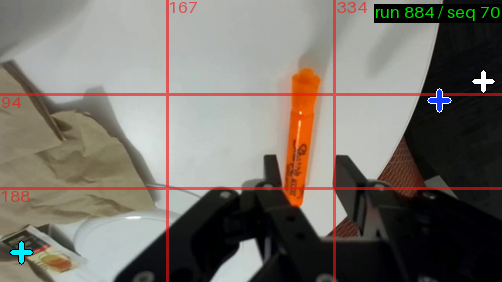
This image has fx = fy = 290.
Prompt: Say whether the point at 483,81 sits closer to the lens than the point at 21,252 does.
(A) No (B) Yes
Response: A

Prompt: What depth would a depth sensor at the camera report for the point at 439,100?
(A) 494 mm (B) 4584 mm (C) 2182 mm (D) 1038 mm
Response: D

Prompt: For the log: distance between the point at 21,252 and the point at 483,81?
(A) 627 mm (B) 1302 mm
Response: B

